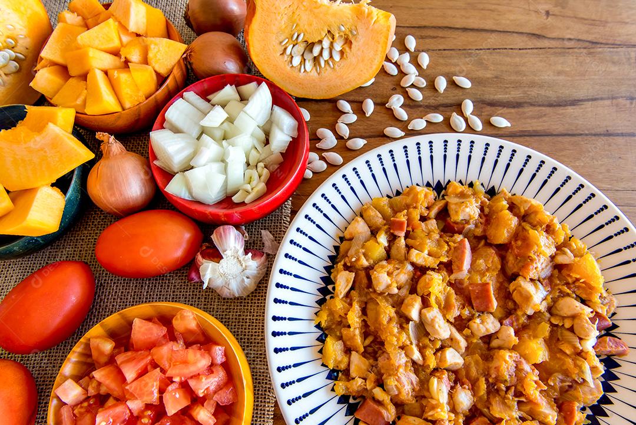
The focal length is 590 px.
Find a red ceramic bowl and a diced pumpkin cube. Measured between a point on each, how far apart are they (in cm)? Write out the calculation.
Red ceramic bowl: at (277, 178), depth ≈ 44.4 cm
Diced pumpkin cube: at (92, 61), depth ≈ 43.1 cm
Difference across the image ≈ 16.0 cm
Depth difference = 44.4 - 43.1 = 1.3 cm
Straight-line distance = √(difference across the image² + depth difference²) = √(16.0² + 1.3²) = 16.1 cm
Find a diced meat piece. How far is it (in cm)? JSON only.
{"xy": [569, 307], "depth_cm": 37.6}
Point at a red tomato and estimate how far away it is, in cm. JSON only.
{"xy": [148, 243], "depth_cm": 41.1}
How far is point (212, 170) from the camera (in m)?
0.419
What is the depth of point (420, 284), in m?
0.386
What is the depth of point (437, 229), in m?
0.409
